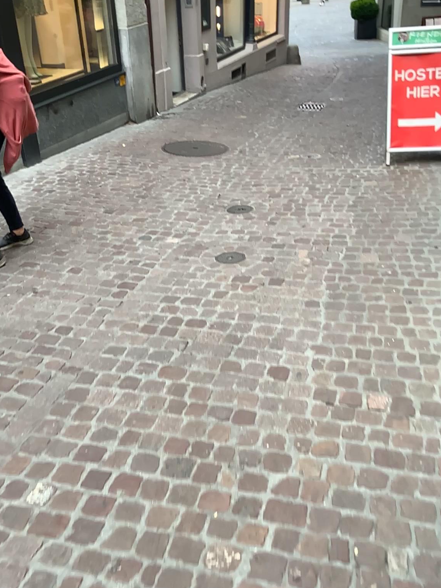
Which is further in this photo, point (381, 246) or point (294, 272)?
point (381, 246)

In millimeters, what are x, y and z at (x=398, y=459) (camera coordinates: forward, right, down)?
(2135, 619, 575)

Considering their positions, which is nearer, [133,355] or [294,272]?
[133,355]

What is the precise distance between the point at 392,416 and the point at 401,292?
1066 millimetres

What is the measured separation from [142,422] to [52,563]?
0.68 m

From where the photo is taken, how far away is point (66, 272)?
3.67 m

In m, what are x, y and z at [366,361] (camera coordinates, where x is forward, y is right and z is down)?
(2.69, 0.64, 0.30)

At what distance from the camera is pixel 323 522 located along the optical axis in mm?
1895

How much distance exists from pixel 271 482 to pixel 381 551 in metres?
0.42

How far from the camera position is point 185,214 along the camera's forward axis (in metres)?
4.52

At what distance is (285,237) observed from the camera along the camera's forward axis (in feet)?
13.3

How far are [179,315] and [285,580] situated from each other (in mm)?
1639

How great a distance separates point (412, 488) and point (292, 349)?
0.94 metres

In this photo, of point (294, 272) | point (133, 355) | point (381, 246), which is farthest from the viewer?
point (381, 246)

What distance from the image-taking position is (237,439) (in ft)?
7.45

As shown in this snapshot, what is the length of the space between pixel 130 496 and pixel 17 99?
244 centimetres

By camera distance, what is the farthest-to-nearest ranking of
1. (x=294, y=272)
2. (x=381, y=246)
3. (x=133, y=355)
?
(x=381, y=246)
(x=294, y=272)
(x=133, y=355)

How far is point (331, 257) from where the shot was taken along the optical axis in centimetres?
372

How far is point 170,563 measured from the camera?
5.82 feet

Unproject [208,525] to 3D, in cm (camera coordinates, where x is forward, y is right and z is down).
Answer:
(190, -4, 71)

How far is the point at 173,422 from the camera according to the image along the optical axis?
237cm

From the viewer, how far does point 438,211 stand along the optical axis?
4253mm
